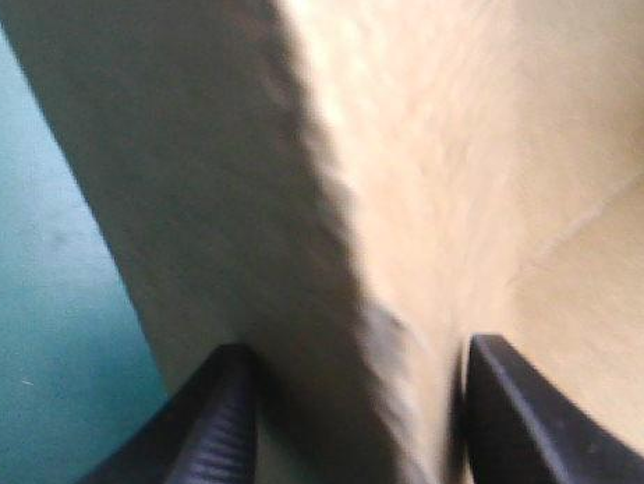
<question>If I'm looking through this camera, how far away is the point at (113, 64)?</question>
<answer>It's 10.4 centimetres away.</answer>
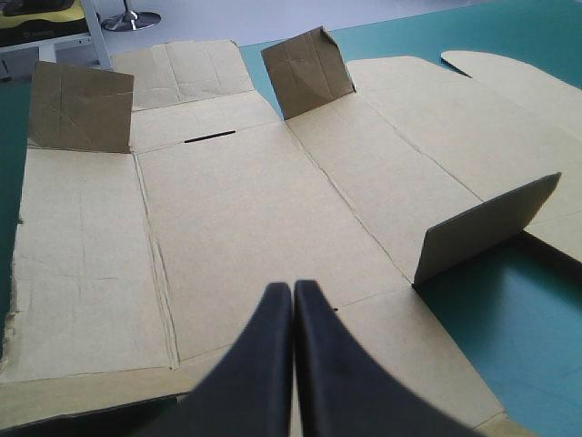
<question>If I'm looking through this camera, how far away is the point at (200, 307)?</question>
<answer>It's 33.2 centimetres away.</answer>
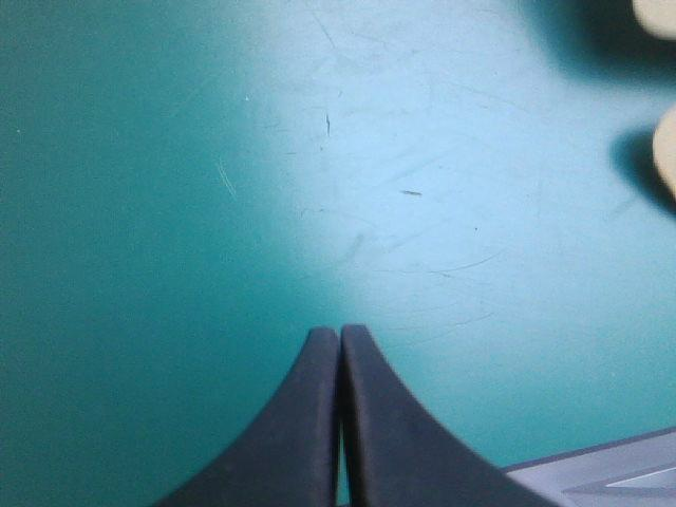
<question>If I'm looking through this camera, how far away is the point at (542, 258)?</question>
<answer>It's 23.9 centimetres away.</answer>
